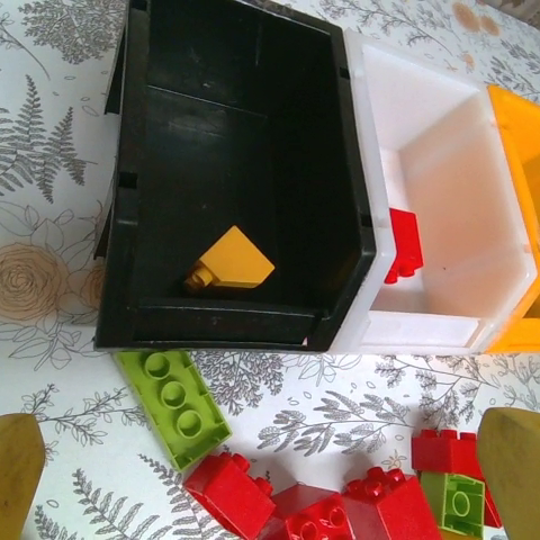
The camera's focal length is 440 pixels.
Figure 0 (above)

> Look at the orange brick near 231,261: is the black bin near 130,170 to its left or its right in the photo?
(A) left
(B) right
(A) left
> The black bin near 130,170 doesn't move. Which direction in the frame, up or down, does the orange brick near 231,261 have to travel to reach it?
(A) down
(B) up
(B) up
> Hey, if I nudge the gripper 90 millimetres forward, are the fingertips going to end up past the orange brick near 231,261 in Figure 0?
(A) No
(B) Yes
(A) No
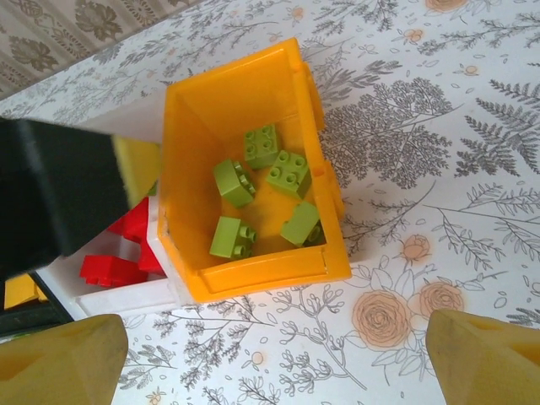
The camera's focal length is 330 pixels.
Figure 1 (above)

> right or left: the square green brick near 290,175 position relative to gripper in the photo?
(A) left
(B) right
(B) right
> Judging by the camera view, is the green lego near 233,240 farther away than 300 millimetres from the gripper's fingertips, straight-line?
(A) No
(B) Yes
(A) No
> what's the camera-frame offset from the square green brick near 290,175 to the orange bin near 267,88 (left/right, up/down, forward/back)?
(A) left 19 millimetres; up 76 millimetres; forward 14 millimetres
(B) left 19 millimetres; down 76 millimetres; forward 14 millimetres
(A) left 19 millimetres; up 76 millimetres; forward 14 millimetres
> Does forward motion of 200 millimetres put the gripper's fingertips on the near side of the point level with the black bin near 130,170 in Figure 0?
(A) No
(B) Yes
(A) No
